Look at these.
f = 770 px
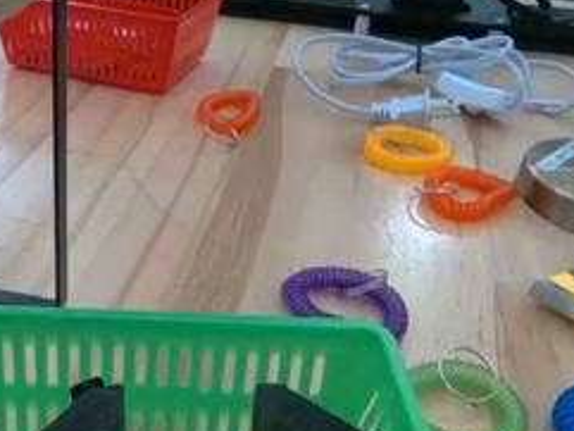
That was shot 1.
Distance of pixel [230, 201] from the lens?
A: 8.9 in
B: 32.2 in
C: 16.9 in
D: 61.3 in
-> C
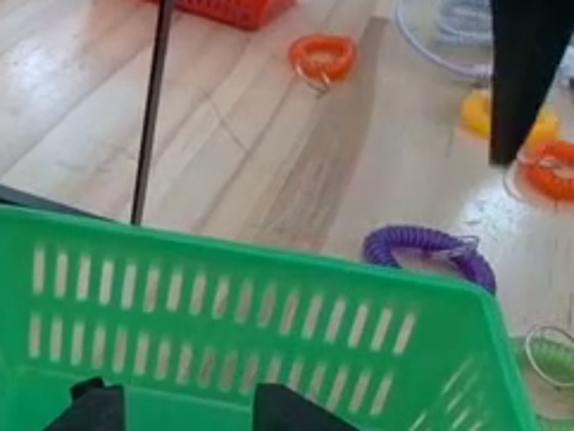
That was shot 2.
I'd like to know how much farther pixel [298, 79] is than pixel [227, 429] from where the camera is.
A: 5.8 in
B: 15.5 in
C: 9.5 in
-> C
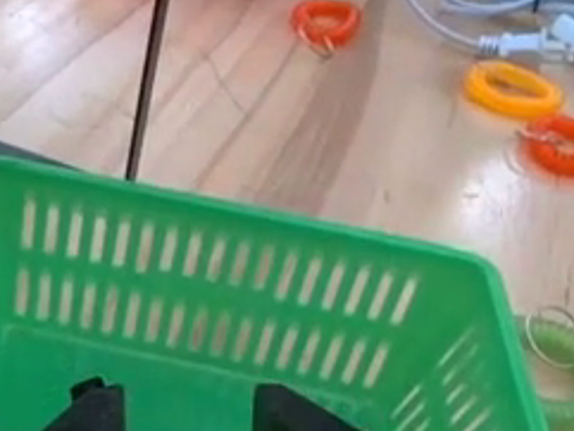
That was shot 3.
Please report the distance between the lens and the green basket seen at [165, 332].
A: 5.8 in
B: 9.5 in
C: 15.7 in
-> B
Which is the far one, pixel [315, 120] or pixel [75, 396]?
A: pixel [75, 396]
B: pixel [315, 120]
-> B
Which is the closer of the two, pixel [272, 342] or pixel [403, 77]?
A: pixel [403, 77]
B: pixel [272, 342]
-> B
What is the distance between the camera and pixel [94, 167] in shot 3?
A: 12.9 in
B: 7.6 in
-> A
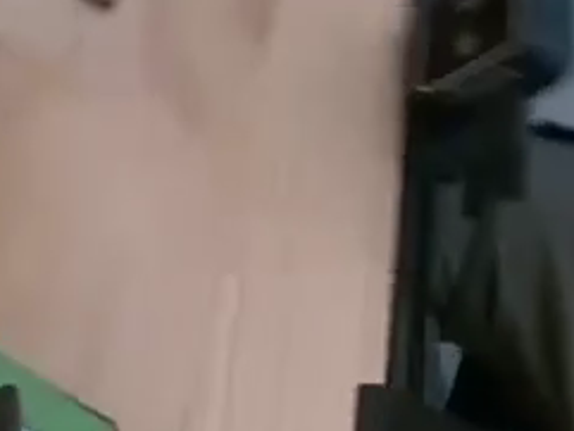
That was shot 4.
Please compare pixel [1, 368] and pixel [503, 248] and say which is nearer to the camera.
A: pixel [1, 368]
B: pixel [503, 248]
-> A
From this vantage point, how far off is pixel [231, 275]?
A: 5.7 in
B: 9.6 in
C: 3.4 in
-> B
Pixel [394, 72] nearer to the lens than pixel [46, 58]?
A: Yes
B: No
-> B
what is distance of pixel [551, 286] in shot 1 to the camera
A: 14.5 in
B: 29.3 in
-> A
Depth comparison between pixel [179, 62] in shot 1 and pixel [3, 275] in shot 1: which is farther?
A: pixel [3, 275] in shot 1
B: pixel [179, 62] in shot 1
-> B
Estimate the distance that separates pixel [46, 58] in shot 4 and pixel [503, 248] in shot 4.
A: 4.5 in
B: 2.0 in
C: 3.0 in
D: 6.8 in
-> D
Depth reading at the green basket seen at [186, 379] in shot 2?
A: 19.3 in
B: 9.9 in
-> B
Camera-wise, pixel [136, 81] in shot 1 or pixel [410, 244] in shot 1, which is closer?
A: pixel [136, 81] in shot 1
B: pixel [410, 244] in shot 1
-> B
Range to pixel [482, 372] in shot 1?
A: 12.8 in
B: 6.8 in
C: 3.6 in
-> A
